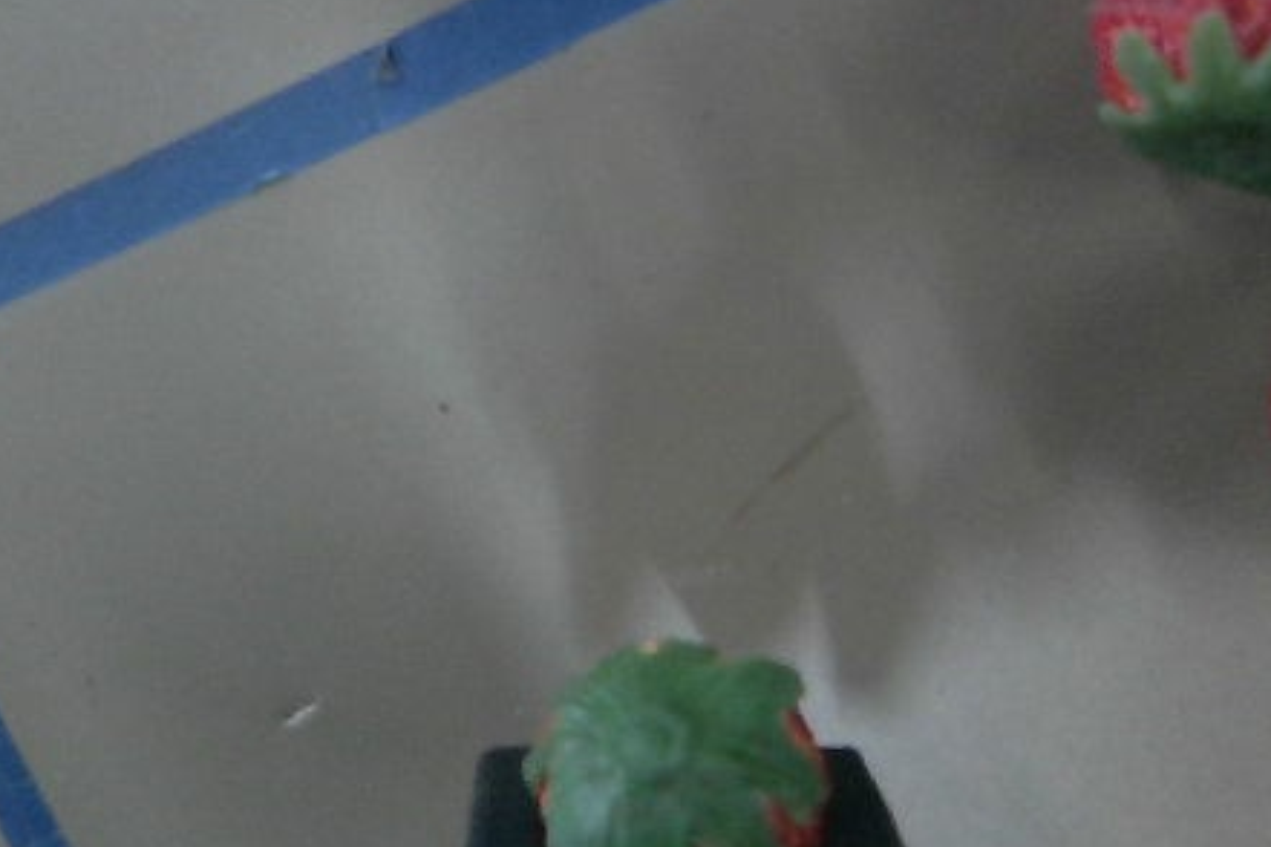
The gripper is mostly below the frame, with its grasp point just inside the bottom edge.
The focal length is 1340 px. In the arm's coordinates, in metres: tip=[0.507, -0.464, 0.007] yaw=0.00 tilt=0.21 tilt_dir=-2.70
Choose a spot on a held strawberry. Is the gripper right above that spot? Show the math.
Held strawberry: at (672, 808)
Going straight down, the gripper lands at: (670, 832)
Error right in the picture ≈ 0.004 m
Error up in the picture ≈ 0.020 m
Picture right, in the arm's axes = (cos(yaw), sin(yaw)) = (cos(0.00), sin(0.00)) = (1.000, 0.000)
Picture up, in the arm's axes = (-sin(yaw), cos(yaw)) = (0.000, 1.000)
Move = error right * picture right + error up * picture up = 0.004 * (1.000, 0.000) + 0.020 * (0.000, 1.000) = (0.004, 0.020) m
Target = tip + move = (0.507, -0.464) + (0.004, 0.020) = (0.511, -0.444) m
Distance to move = sqrt(0.004^2 + 0.020^2) = 0.02040 m
Lined up (within 0.02 m)? 0.02040 >= 0.02, so no
